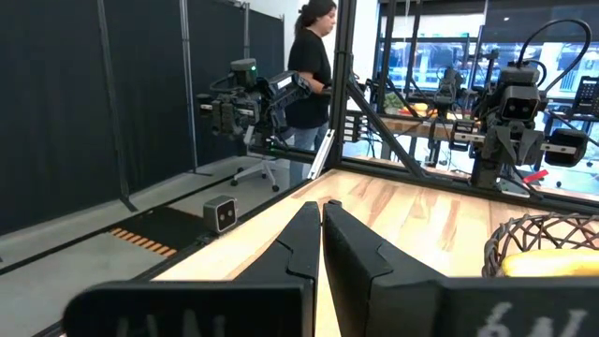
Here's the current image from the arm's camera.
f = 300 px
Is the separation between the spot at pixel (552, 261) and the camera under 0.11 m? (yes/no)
no
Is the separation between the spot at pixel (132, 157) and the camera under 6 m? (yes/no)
yes
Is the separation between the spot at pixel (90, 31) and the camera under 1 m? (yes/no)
no
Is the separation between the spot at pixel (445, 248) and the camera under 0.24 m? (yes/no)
no
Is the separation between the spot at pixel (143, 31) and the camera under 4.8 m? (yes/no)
yes
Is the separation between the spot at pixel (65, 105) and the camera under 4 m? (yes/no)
yes
